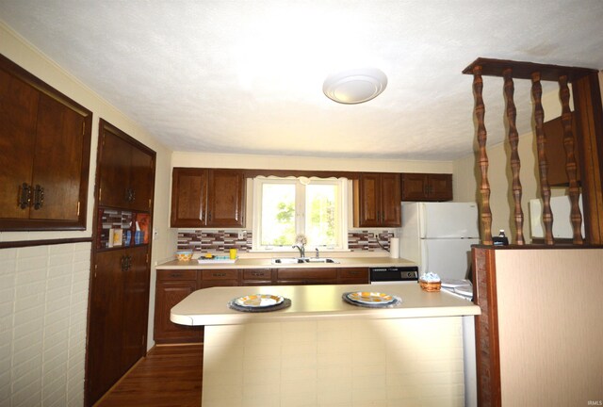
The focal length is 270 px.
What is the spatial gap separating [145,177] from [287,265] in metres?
1.89

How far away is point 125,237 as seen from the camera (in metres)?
2.57

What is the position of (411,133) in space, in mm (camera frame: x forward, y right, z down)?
(2924, 1182, -756)

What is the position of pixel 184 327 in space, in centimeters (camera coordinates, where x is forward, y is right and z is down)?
(322, -139, 147)

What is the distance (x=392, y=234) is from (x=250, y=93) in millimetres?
3078

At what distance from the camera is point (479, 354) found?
1.51 metres

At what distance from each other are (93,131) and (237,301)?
5.65 feet

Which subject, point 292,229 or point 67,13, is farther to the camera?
point 292,229

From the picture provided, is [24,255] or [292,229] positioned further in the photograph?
[292,229]

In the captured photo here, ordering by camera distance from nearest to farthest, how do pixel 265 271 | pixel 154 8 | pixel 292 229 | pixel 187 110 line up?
pixel 154 8
pixel 187 110
pixel 265 271
pixel 292 229

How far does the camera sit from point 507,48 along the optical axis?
1498 millimetres

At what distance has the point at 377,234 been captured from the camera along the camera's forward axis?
418cm

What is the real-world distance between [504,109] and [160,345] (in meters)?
4.26

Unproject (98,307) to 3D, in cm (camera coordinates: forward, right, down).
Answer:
(214, -160, 82)

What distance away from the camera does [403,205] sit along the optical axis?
399cm

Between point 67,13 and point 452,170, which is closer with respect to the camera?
point 67,13

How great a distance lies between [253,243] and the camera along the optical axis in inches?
155

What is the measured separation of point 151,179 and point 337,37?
2.55 meters

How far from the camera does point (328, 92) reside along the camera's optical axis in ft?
5.74

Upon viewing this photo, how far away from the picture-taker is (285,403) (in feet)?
4.84

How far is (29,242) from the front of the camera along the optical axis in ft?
4.99

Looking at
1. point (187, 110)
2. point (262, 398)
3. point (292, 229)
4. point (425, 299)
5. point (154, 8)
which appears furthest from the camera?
point (292, 229)

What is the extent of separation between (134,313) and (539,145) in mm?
3527
